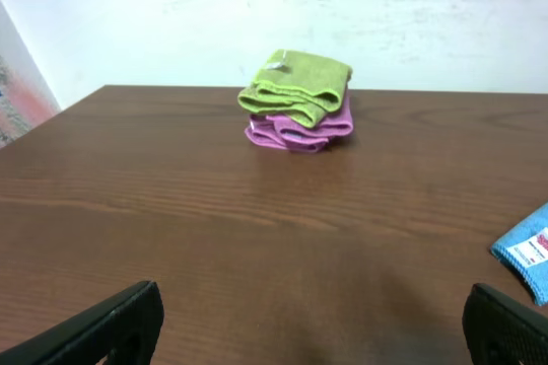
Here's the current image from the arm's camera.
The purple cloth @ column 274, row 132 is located 350 millimetres from the end effector's fingertips.
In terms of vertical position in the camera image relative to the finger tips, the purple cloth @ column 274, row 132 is further up.
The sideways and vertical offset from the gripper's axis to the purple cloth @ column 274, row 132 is 46 millimetres to the left and 57 millimetres down.
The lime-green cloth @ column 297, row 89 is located 330 millimetres from the end effector's fingertips.
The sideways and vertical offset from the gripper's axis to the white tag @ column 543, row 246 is 194 millimetres to the right and 94 millimetres down.
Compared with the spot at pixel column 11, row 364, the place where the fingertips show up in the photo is higher.
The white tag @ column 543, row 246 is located 262 millimetres from the end effector's fingertips.
